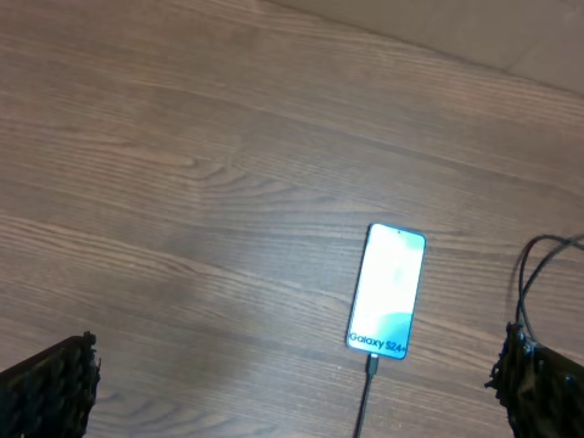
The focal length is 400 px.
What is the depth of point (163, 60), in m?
0.520
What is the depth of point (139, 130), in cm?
49.7
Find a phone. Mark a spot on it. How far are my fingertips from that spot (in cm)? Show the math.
Where the fingertips would meet: pixel (282, 359), depth ~ 9.5 cm
Phone: pixel (394, 254), depth ~ 49.9 cm
Ahead = object depth - fingertip depth = 49.9 - 9.5 = 40.4 cm
Right of the fingertips ~ 13.8 cm
Down from the fingertips ~ 1.1 cm
Straight-line distance = sqrt(ahead**2 + right**2 + down**2) = sqrt(40.4**2 + 13.8**2 + 1.1**2) = 42.7 cm
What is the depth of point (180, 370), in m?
0.449
